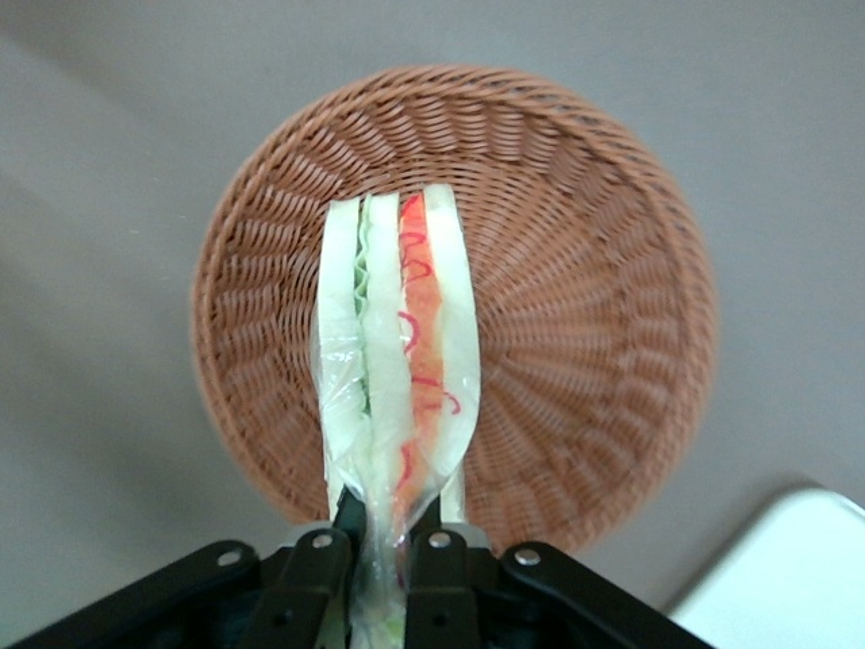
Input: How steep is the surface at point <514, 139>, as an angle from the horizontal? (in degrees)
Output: 62
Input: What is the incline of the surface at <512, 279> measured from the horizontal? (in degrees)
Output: 2
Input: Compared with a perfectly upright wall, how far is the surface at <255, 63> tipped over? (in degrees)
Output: 90
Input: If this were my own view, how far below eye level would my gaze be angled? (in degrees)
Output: 79
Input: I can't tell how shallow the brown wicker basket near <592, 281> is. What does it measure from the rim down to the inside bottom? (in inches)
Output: 1.8
